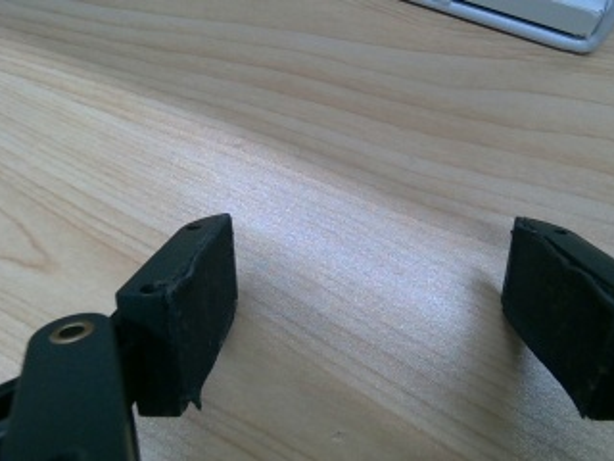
Operator: Who's farther from the camera here, point (x=430, y=252) or point (x=461, y=93)?
Robot: point (x=461, y=93)
Operator: the depth at point (x=309, y=43)? Use millimeters. Digits only.
Robot: 152
Operator: What distance is point (x=286, y=168) from the camera at? Use millimeters. Digits only.
Robot: 126
